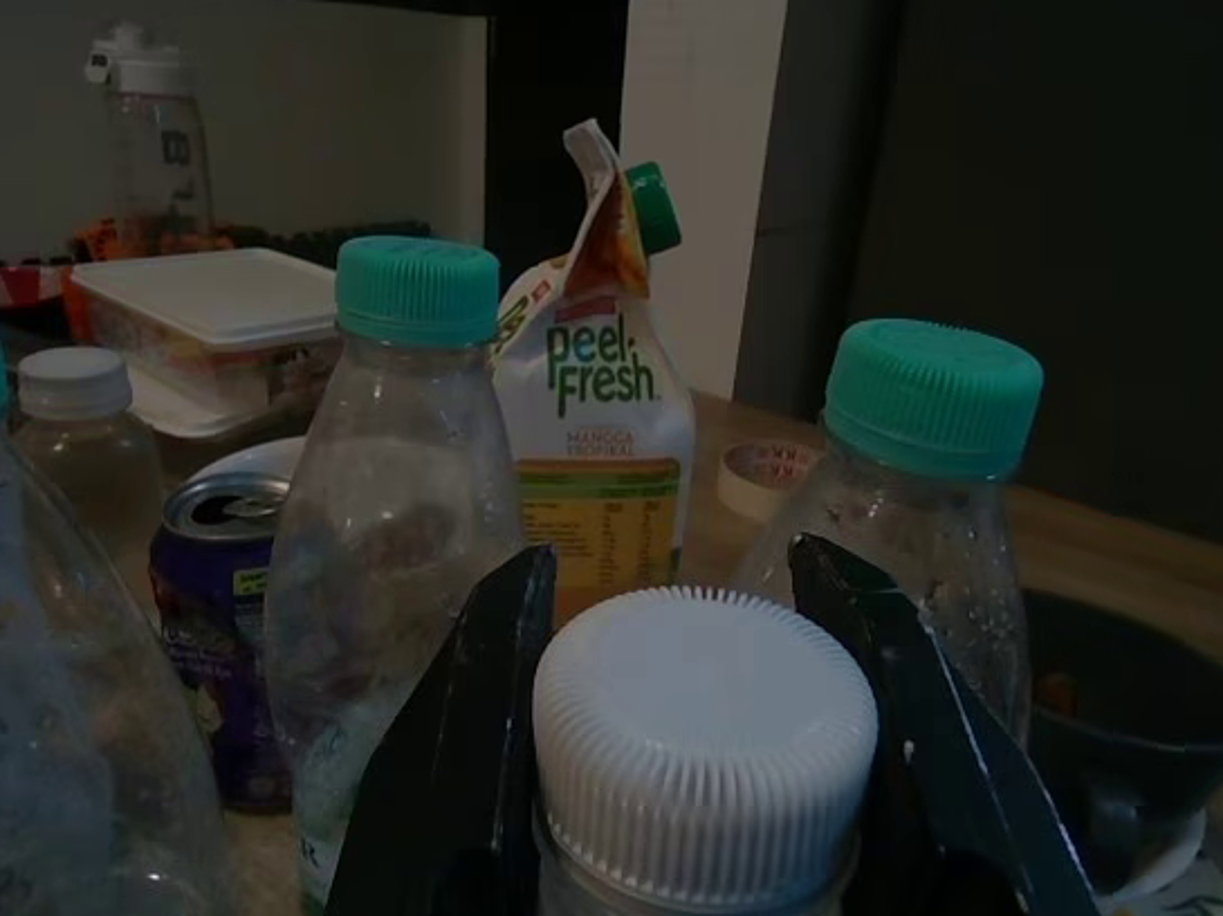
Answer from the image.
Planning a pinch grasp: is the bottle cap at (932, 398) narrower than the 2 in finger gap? Yes
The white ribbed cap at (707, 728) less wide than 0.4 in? No
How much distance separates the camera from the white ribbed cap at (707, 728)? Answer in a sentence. It's 2.7 in away.
